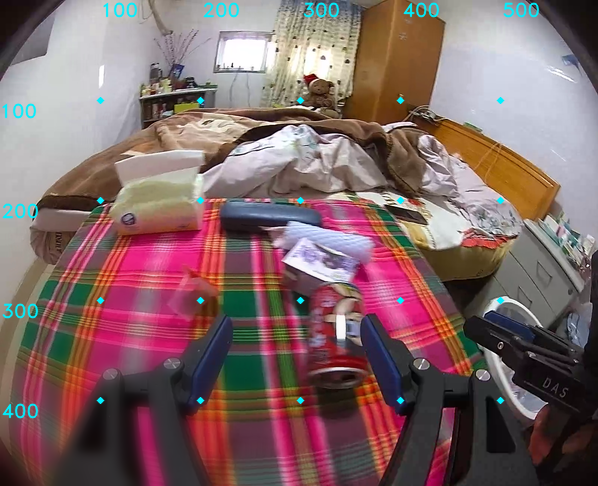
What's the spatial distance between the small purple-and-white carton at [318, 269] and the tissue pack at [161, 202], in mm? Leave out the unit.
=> 219
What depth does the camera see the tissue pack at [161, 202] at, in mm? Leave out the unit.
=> 260
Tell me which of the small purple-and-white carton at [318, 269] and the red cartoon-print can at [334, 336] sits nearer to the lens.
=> red cartoon-print can
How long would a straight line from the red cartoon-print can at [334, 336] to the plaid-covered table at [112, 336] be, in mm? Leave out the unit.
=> 210
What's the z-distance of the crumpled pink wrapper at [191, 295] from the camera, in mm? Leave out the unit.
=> 195
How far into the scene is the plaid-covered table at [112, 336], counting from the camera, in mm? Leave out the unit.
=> 163
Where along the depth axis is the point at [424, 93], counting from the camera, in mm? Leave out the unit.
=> 1440
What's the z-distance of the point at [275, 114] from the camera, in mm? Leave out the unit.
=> 1208
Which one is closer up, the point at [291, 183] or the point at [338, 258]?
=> point at [338, 258]
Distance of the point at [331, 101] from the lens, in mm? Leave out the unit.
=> 2031
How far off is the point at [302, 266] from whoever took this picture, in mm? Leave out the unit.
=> 229
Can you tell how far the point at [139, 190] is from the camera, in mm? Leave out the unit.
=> 254
